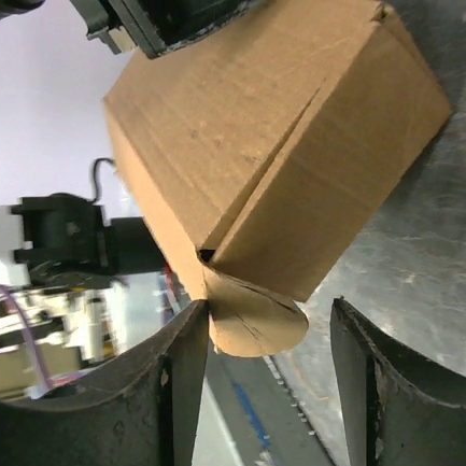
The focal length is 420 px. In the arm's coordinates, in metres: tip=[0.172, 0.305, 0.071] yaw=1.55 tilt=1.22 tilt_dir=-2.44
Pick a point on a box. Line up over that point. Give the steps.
Box: pixel (287, 140)
Where the gripper would land: (268, 310)
Gap right in the picture: about 0.018 m
Gap up in the picture: about 0.055 m
Picture right, in the arm's axes = (cos(yaw), sin(yaw)) = (cos(1.55), sin(1.55)) = (0.021, 1.000)
Picture up, in the arm's axes = (-sin(yaw), cos(yaw)) = (-1.000, 0.021)
Move = gap right * picture right + gap up * picture up = 0.018 * (0.021, 1.000) + 0.055 * (-1.000, 0.021) = (-0.055, 0.019) m
Target = tip + move = (0.172, 0.305) + (-0.055, 0.019) = (0.117, 0.324) m
Distance to move = sqrt((-0.055)^2 + 0.019^2) = 0.058 m
Lined up to begin with (within 0.02 m)? 0.058 >= 0.02, so no
